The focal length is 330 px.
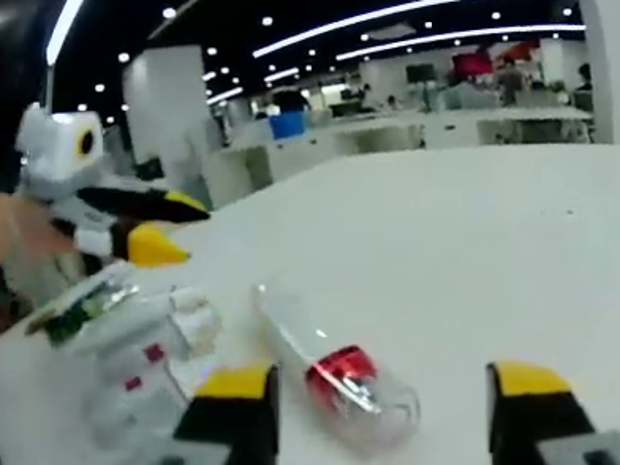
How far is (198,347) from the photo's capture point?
268mm

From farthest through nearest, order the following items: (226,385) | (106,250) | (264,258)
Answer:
(264,258)
(106,250)
(226,385)

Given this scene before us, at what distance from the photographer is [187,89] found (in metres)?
4.178

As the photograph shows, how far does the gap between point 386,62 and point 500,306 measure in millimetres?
5463

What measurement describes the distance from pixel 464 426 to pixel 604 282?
0.182m

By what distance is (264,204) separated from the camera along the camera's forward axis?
0.713 meters

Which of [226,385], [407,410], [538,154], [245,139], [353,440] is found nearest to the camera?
[226,385]

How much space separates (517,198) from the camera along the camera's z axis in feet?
1.358

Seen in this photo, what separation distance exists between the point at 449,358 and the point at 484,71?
4592 millimetres

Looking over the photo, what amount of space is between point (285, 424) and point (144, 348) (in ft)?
0.463

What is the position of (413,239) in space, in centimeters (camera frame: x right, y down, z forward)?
(12.1, 0.9, 37.6)

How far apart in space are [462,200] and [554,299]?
11.18 inches

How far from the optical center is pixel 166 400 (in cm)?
18.9

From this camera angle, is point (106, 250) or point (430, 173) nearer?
point (106, 250)

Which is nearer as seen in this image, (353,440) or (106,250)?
(353,440)

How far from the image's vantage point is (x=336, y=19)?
4302mm

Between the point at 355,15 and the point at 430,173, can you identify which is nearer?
the point at 430,173

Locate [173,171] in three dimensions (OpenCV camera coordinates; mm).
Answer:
(-1856, -775, 4115)

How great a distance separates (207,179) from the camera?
11.940 feet

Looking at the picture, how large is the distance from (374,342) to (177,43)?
16.888 feet

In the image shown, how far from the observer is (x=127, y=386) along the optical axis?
0.622 feet

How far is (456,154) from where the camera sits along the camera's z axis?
2.664ft

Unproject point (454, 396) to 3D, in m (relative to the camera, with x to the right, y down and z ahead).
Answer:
(0.078, 0.096, 0.161)
